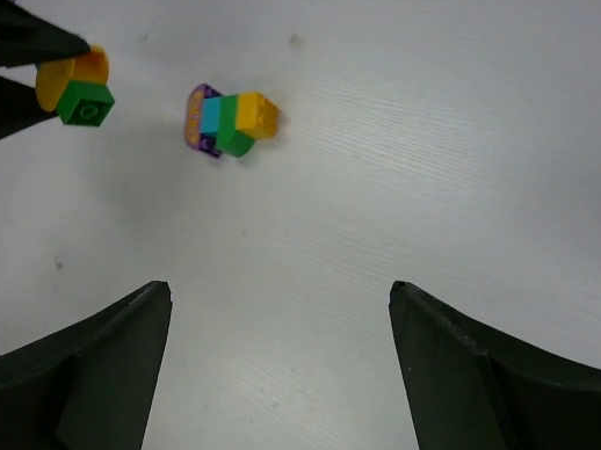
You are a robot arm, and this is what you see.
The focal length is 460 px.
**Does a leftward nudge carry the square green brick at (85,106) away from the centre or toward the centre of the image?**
away from the centre

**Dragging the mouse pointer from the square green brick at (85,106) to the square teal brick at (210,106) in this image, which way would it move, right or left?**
right

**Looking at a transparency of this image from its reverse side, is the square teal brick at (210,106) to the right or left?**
right

